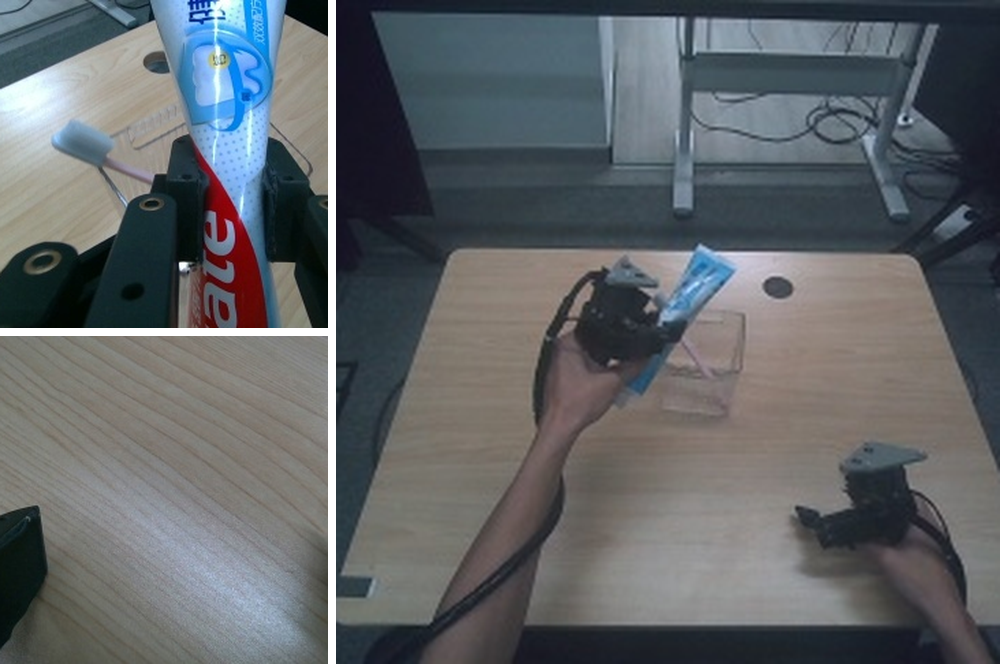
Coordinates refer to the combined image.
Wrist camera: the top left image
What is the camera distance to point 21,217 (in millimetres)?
281

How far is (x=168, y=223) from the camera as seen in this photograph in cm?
6.9

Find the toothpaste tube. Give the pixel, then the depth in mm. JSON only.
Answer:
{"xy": [227, 137], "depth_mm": 85}

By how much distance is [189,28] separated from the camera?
87mm

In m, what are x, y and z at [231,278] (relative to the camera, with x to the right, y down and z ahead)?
(0.019, 0.033, 0.083)

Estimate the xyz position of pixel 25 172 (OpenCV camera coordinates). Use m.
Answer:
(-0.132, 0.009, 0.309)

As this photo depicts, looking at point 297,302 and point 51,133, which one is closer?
point 297,302

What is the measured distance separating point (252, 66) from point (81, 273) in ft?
0.228

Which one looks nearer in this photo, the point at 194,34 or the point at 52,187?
the point at 194,34

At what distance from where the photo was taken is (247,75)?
8.4 cm

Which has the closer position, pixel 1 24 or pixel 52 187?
pixel 52 187

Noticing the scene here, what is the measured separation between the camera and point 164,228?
2.64 inches

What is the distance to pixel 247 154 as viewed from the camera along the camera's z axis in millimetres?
85

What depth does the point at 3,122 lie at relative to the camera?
0.347 meters

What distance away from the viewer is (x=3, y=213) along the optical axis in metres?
0.284

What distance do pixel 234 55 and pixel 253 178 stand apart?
36mm

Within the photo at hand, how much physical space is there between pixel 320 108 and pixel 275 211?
33.4cm

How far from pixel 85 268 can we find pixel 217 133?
0.049 meters
